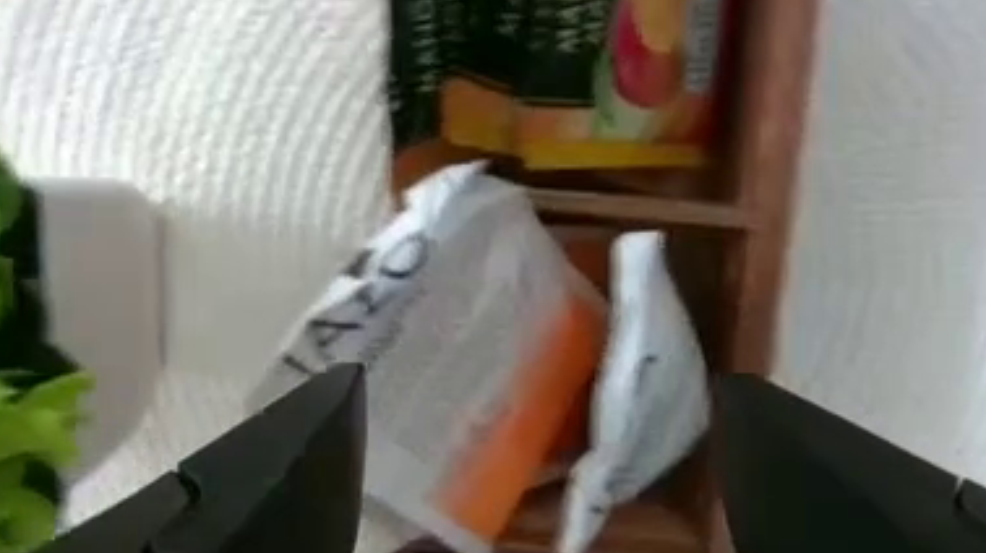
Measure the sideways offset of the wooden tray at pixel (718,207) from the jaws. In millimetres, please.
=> 39 to the right
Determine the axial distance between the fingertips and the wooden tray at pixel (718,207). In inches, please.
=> 2.8
